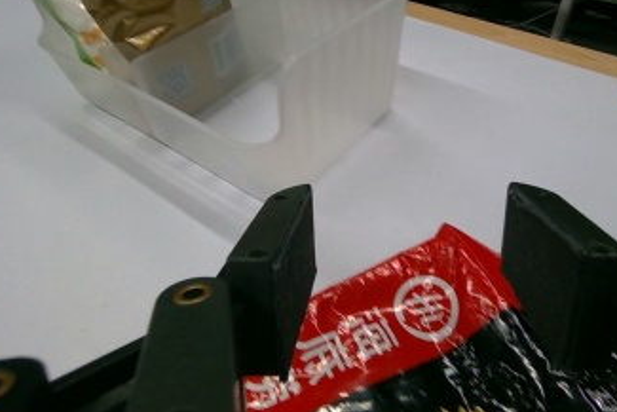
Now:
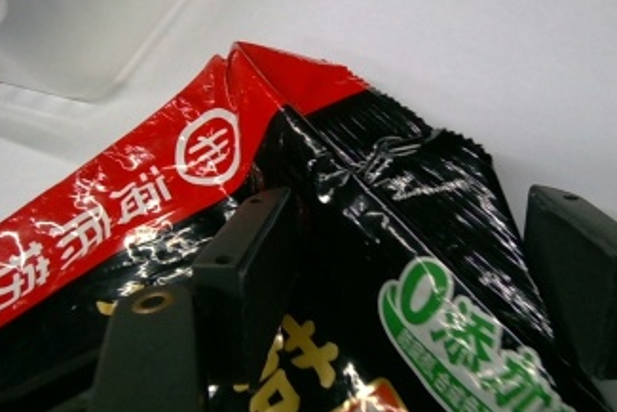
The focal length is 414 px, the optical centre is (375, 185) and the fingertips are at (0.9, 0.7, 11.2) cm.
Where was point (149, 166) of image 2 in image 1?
[371, 305]
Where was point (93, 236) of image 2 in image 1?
[332, 360]
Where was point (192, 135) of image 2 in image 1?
[409, 290]
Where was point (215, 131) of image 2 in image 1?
[430, 294]
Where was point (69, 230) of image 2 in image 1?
[310, 347]
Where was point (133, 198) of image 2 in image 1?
[366, 335]
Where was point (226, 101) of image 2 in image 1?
[445, 274]
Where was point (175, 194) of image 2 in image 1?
[400, 342]
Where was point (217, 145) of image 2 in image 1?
[431, 305]
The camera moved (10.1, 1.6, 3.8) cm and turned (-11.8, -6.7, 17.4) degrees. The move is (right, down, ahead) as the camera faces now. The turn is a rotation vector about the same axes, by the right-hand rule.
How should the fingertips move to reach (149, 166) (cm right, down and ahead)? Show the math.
Match in image 1: (371, 305)
Lens distortion: small
With the camera's turn undone = (371, 305) rotated by (11.8, 6.7, -17.4) degrees = (441, 207)
Disparity in x = 441 - 149 = 292 px
Pixels from centre = 441 - 375 = 66 px
Depth = (focal length × move right - pixels from centre × move ahead) / disparity = (414 × 10.1 - 66 × 3.8) / 292 = (4181.4 - 250.8) / 292 = 3930.6 / 292 = 13.5 cm
Right of the camera = (x - centre x) × depth / focal length = (149 - 375) × 13.5 / 414 = -7.4 cm
Down from the camera = (y - centre y) × depth / focal length = (166 - 185) × 13.5 / 414 = -0.6 cm
Offset = (right, down, depth) - fingertips = (-7.4, -0.6, 13.5) - (0.9, 0.7, 11.2) = (-8.3, -1.3, 2.3) cm
Would the fingertips close on that exact spot? no
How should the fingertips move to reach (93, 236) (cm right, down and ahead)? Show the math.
Match in image 1: (332, 360)
Lens distortion: small
With the camera's turn undone = (332, 360) rotated by (11.8, 6.7, -17.4) degrees = (420, 265)
Disparity in x = 420 - 93 = 327 px
Pixels from centre = 420 - 375 = 45 px
Depth = (focal length × move right - pixels from centre × move ahead) / disparity = (414 × 10.1 - 45 × 3.8) / 327 = (4181.4 - 171) / 327 = 4010.4 / 327 = 12.3 cm
Right of the camera = (x - centre x) × depth / focal length = (93 - 375) × 12.3 / 414 = -8.4 cm
Down from the camera = (y - centre y) × depth / focal length = (236 - 185) × 12.3 / 414 = 1.5 cm
Offset = (right, down, depth) - fingertips = (-8.4, 1.5, 12.3) - (0.9, 0.7, 11.2) = (-9.3, 0.8, 1.1) cm
Would the fingertips close on that exact spot? no
